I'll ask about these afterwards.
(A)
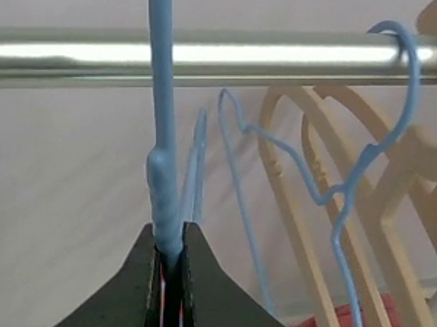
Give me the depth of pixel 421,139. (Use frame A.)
about 0.259 m
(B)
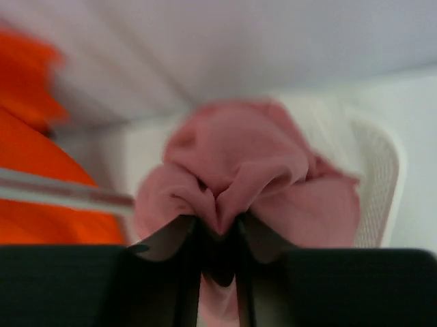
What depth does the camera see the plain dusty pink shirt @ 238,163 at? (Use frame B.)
about 0.136 m
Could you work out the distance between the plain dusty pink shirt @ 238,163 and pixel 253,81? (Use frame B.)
about 0.365 m
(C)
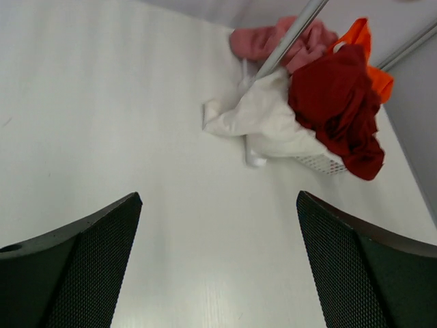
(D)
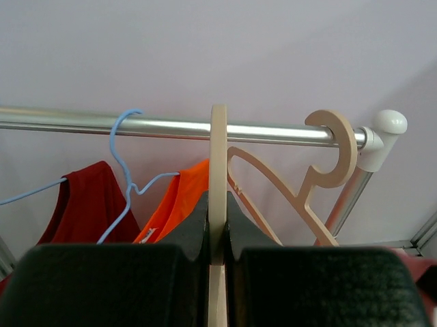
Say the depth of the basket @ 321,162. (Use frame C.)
about 0.519 m
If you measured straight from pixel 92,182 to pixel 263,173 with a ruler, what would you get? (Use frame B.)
about 0.437 m
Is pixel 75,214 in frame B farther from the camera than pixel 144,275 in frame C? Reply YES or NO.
YES
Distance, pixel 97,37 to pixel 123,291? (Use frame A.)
about 0.109 m
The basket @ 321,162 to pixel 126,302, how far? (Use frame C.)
about 0.408 m
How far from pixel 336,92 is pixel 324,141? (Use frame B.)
about 0.153 m
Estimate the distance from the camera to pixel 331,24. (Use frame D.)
about 0.413 m
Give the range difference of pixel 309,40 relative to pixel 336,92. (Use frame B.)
about -0.076 m
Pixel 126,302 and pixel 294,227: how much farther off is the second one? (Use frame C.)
about 0.147 m
